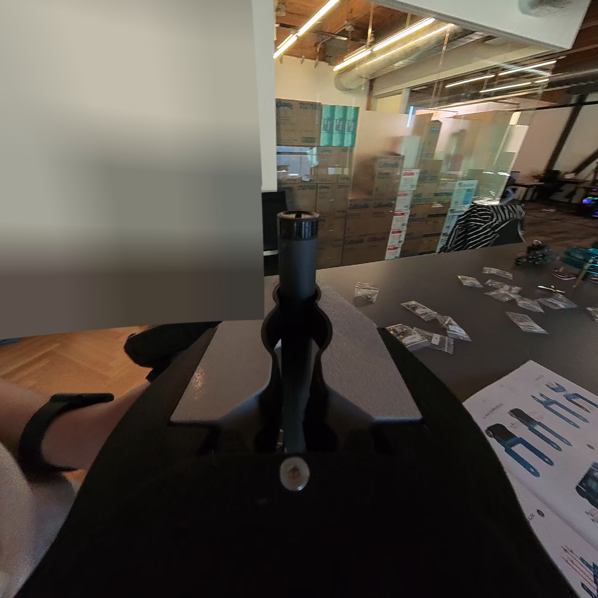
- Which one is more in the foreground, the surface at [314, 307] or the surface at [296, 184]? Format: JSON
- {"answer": "surface at [314, 307]"}
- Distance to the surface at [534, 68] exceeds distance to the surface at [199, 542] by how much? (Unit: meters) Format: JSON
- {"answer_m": 2.99}
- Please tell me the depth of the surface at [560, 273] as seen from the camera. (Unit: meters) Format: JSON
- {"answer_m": 0.65}
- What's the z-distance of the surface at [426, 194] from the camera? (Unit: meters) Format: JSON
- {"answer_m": 3.26}
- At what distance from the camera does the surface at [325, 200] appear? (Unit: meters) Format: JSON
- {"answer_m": 2.79}
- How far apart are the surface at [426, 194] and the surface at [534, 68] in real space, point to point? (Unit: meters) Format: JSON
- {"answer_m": 1.86}
